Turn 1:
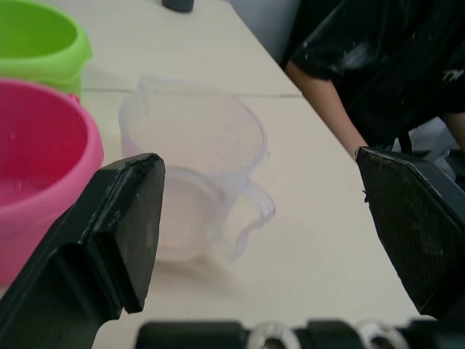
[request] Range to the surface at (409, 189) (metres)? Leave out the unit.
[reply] 0.07
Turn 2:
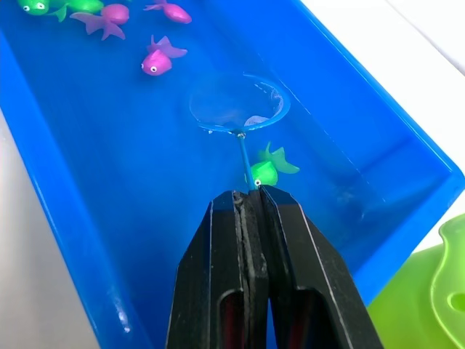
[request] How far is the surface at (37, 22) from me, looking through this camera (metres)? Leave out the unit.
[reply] 0.19
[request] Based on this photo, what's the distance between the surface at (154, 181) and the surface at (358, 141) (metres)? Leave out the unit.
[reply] 0.15
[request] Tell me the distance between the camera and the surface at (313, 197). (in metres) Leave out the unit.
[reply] 0.20
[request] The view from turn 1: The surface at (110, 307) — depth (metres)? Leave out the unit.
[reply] 0.06
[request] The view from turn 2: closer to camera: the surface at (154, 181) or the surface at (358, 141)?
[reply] surface at (154, 181)
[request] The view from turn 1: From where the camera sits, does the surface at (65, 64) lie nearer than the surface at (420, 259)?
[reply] Nope
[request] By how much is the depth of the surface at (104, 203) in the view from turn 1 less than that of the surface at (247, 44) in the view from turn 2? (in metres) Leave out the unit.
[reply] 0.18
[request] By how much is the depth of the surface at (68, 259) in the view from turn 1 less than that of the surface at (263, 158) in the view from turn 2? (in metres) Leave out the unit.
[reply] 0.14
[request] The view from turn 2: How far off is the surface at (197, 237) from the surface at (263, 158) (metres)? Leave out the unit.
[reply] 0.14
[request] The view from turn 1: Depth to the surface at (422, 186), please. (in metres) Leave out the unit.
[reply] 0.06
